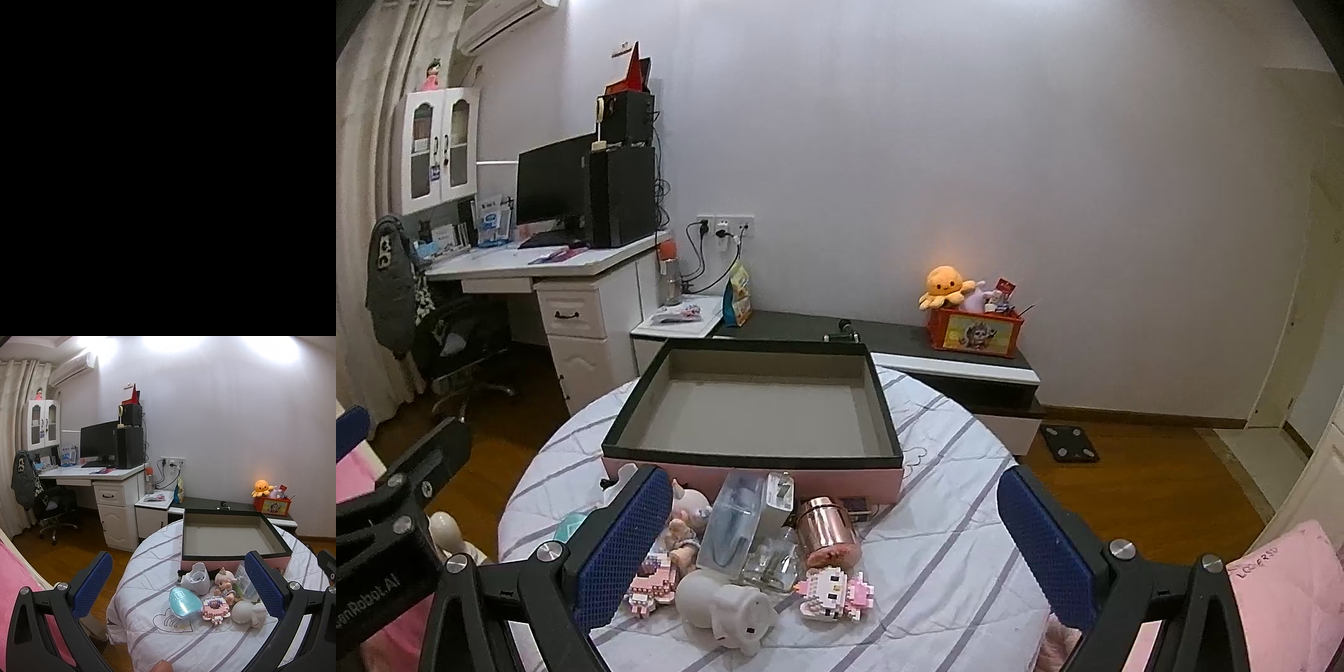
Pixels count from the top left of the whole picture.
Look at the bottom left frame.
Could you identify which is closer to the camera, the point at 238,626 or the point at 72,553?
the point at 238,626

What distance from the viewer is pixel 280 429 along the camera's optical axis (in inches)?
43.76

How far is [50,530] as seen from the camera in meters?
1.652

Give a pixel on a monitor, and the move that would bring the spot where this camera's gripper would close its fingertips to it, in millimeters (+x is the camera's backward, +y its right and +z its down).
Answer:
(98,445), offset (-1361, -749, -655)

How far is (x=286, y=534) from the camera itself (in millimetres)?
443

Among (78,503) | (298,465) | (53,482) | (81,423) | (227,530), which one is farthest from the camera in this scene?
(78,503)

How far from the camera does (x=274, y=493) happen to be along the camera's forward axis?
1.191 metres

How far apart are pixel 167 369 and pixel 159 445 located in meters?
0.839

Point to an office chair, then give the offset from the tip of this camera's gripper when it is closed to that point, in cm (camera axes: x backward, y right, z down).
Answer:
(52,504), offset (-125.9, -125.8, -3.7)

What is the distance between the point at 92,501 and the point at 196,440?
1572 mm

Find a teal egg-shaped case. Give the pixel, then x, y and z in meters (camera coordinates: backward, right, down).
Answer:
(183, 601), at (-0.236, 0.025, 0.168)

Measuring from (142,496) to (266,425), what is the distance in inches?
54.41

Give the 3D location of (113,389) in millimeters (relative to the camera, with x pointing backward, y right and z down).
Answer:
(-1388, -641, -1298)

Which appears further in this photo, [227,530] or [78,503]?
[78,503]

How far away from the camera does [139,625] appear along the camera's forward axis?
21.7 centimetres

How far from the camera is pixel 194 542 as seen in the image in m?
0.443

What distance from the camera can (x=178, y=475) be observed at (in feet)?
5.092

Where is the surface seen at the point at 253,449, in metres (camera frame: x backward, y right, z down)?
(-1.273, 0.797, -0.518)

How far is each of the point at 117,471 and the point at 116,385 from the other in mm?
1078

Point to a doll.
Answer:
(224, 584)

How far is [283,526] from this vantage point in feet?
3.535
